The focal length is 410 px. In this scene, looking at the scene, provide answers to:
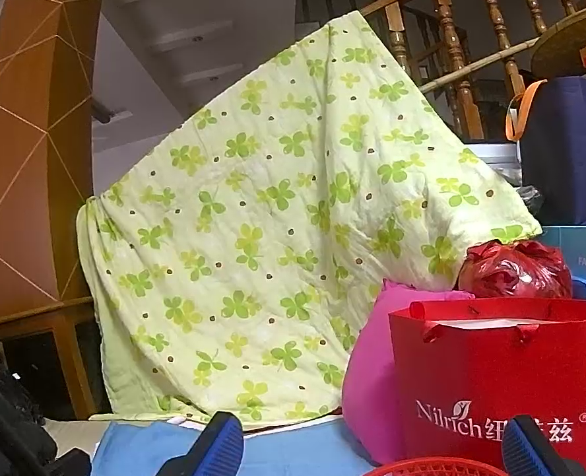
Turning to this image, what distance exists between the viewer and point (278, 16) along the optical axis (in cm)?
325.8

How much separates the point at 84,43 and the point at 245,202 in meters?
1.091

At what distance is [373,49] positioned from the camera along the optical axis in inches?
53.17

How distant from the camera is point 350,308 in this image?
3.846ft

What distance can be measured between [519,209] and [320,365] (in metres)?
0.740

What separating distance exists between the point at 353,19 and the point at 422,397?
1435 mm

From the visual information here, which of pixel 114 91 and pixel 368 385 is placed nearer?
pixel 368 385

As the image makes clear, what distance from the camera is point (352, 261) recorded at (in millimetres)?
1120

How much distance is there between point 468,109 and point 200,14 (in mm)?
2527

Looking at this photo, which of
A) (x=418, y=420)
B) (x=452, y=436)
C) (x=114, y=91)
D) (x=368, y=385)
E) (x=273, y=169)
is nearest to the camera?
(x=452, y=436)

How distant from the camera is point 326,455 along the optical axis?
793 mm

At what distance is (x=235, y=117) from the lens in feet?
4.677

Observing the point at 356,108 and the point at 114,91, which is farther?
the point at 114,91

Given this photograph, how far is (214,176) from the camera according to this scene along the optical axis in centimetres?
139.5

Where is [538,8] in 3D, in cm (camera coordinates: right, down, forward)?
(111.9, -121.9, 151.5)

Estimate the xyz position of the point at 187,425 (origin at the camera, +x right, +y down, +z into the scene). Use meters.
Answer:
(-0.300, 0.482, 0.980)

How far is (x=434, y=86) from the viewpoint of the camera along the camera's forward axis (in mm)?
1432

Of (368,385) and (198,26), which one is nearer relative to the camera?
(368,385)

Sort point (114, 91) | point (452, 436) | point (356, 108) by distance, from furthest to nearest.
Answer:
point (114, 91)
point (356, 108)
point (452, 436)

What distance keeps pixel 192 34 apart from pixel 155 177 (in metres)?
2.459

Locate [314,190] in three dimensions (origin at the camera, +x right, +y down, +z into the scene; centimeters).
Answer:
(6.9, -16.0, 136.1)

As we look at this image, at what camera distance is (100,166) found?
13.867 ft

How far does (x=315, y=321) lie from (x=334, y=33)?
1.078 m
